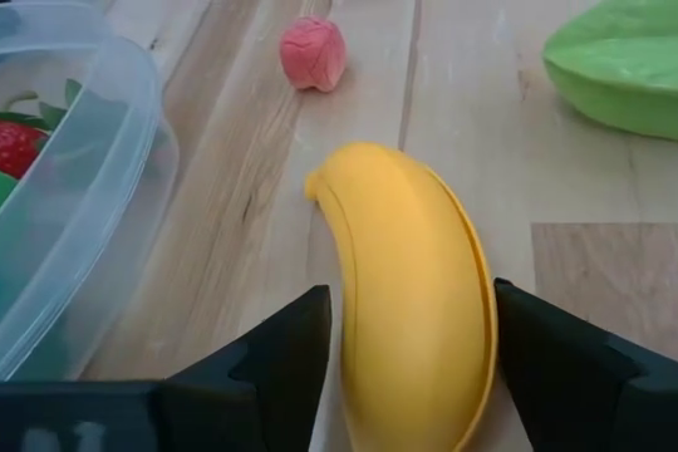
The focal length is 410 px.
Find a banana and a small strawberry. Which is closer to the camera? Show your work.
Banana: pixel (419, 308), depth: about 9.3 cm
Small strawberry: pixel (1, 142), depth: about 15.3 cm
Depths: 9.3 < 15.3
Closer to the camera: banana
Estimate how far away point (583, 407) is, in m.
0.066
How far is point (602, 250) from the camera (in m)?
0.114
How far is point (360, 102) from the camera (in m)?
0.166
